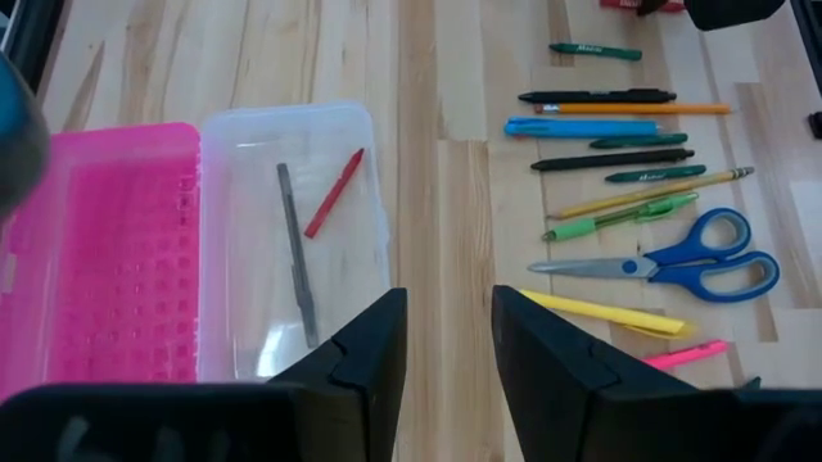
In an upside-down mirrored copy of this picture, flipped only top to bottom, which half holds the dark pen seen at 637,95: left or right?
right
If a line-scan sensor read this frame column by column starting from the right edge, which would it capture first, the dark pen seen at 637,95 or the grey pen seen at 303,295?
the dark pen
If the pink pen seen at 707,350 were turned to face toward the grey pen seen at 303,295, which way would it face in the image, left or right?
left
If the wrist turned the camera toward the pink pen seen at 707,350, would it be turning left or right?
right
